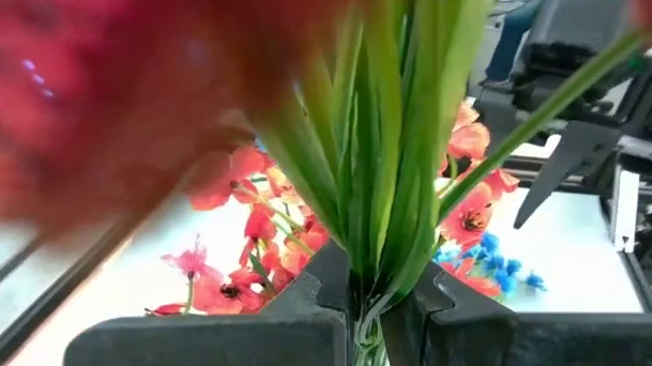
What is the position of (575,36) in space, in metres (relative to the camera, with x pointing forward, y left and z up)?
(0.197, -0.144, 0.085)

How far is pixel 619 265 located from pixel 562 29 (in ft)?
1.337

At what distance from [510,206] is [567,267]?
0.123 meters

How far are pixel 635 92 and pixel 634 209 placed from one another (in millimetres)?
160

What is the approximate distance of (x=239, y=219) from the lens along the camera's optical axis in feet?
1.888

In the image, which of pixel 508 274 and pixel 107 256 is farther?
pixel 107 256

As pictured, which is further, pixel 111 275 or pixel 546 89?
pixel 111 275

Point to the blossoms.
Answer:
(126, 85)

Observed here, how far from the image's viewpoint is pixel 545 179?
0.247 meters

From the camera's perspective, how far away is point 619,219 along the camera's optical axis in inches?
18.70

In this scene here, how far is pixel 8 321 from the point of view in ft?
1.475

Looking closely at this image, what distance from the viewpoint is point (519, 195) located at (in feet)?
1.845

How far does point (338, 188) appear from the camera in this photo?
81 millimetres

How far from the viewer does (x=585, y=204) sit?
1.745 ft

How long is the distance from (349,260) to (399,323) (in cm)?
1.7

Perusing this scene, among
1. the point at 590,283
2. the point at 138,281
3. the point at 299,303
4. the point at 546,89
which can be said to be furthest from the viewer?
the point at 138,281

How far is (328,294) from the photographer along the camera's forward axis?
64mm

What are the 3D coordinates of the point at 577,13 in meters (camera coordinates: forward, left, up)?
(0.197, -0.146, 0.099)
